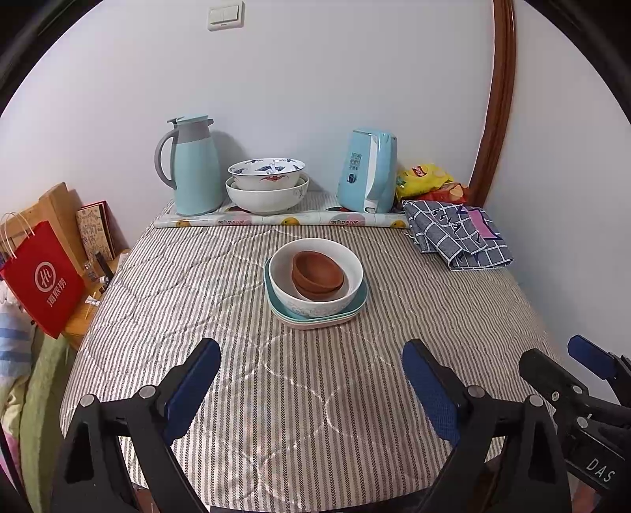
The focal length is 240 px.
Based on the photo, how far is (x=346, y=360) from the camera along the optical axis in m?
0.300

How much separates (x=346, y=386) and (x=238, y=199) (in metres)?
0.417

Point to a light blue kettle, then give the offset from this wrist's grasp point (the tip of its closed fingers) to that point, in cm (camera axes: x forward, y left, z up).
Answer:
(369, 169), offset (36.7, -12.9, 26.9)

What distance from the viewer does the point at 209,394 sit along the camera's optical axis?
250 millimetres

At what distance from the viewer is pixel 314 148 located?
1.968 feet

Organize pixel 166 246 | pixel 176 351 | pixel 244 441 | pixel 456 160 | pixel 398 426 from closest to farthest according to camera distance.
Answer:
pixel 244 441 < pixel 398 426 < pixel 176 351 < pixel 166 246 < pixel 456 160

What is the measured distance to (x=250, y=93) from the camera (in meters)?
0.480

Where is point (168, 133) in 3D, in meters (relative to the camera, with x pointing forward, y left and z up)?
(0.404, 0.320, 0.314)

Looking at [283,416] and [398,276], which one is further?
[398,276]

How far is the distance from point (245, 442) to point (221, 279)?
267 millimetres

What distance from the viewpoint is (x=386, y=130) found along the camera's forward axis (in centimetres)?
57.2

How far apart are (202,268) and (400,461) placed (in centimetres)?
43.0

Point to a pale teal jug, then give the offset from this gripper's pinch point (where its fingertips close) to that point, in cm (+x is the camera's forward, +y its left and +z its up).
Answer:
(194, 165), offset (33.3, 26.5, 28.0)

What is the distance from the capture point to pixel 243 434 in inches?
8.69

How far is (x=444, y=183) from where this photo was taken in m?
0.557

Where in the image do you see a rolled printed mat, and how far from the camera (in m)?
(275, 218), 0.510 m

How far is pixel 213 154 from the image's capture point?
0.492 metres

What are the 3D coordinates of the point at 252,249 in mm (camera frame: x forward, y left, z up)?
(457, 114, 49)

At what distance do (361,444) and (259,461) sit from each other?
0.115m

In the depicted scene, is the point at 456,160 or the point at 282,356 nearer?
the point at 282,356

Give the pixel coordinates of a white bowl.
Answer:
[316, 302]

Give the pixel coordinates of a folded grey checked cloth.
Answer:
[457, 236]
